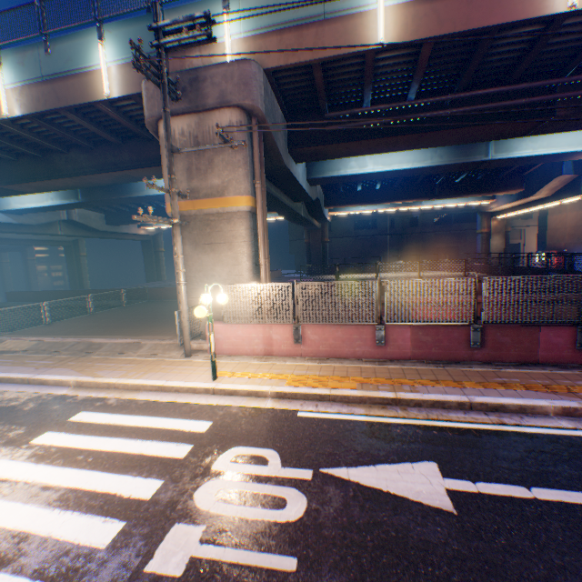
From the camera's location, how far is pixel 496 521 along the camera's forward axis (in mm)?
3438

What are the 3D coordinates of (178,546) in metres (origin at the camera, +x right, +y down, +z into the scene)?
(-1.28, 2.92, 3.32)

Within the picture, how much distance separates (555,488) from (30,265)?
79.2m

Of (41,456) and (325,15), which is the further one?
(325,15)

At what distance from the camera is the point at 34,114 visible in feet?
39.4

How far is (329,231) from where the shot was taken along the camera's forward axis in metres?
51.1

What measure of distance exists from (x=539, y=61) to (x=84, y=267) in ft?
193

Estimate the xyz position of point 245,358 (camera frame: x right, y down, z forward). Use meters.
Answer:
(-1.35, 2.03, 8.70)

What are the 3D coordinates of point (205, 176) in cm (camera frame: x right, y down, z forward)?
(-292, -392, 1001)

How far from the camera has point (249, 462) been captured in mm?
4629

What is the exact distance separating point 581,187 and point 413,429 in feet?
87.1

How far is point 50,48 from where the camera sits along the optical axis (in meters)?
11.4

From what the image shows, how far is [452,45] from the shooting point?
9438 millimetres

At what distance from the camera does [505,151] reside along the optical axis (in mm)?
16234

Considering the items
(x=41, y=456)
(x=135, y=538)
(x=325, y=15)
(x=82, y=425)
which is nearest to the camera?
(x=135, y=538)

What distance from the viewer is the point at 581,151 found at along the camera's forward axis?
1563cm

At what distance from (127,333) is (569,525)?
43.2 feet

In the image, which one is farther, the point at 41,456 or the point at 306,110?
the point at 306,110

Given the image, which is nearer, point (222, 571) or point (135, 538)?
point (222, 571)

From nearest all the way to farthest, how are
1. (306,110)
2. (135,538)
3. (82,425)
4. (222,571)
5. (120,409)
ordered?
(222,571)
(135,538)
(82,425)
(120,409)
(306,110)

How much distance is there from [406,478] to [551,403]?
143 inches

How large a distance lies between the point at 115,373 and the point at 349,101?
13.3 metres

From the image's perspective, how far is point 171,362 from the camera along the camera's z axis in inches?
346
